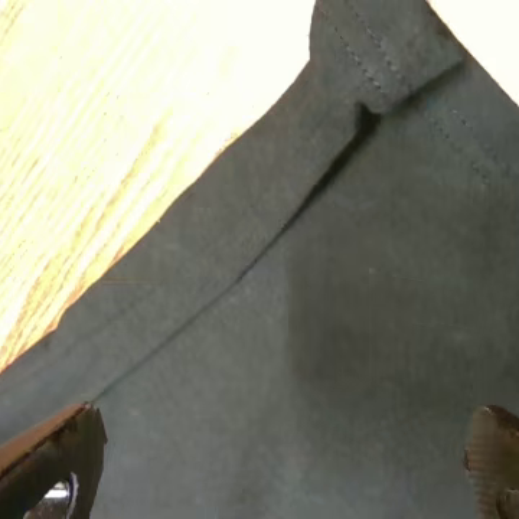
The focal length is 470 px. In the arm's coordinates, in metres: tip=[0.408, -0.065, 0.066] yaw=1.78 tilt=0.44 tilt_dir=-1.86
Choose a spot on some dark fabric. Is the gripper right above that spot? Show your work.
Dark fabric: at (392, 276)
Spot straight below the gripper: (367, 314)
Gap right in the image ~ 0.007 m
Gap up in the image ~ 0.015 m
Image right, in the arm's axes = (cos(yaw), sin(yaw)) = (cos(1.78), sin(1.78)) = (-0.208, 0.978)
Image up, in the arm's axes = (-sin(yaw), cos(yaw)) = (-0.978, -0.208)
Move = gap right * image right + gap up * image up = 0.007 * (-0.208, 0.978) + 0.015 * (-0.978, -0.208) = (-0.016, 0.004) m
Goal = tip + move = (0.408, -0.065) + (-0.016, 0.004) = (0.392, -0.061) m
Length of the move = sqrt((-0.016)**2 + 0.004**2) = 0.016 m
Lined up (within 0.02 m)? 0.016 < 0.02, so yes
